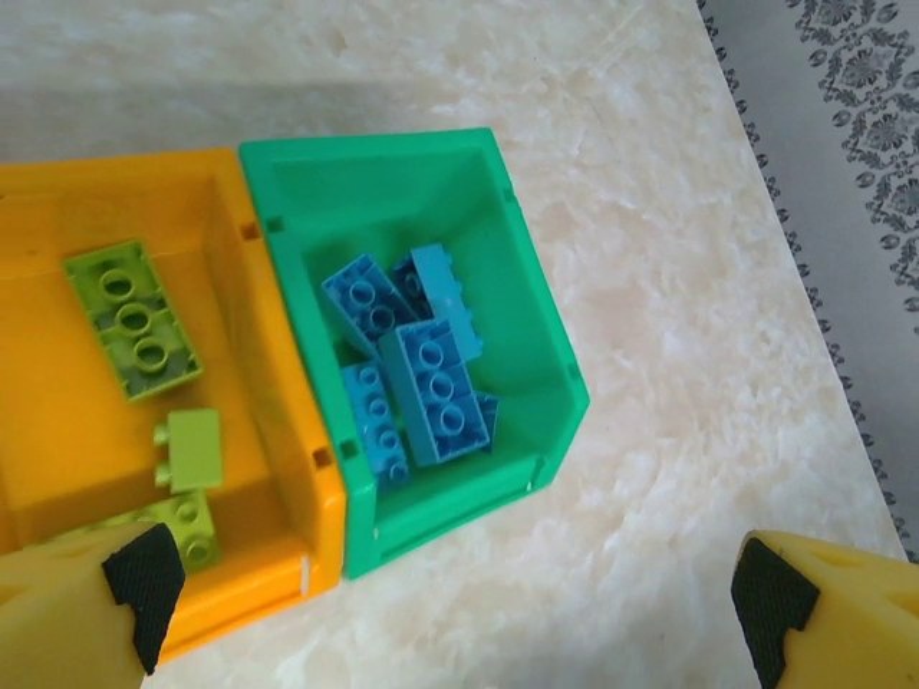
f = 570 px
width (the blue lego at (422, 362)) ... 0.04 meters
point-to-point distance the small lime-green studded plastic brick at (193, 467)–the lime green lego at (117, 283) ... 0.09 meters
true length of the lime green lego at (117, 283) ... 0.06 meters
the blue lego at (422, 362)-the small lime-green studded plastic brick at (193, 467) closer to camera ... the small lime-green studded plastic brick
depth at the lime green lego at (117, 283) ... 0.24 meters
max dimension of the blue lego at (422, 362) ... 0.07 meters
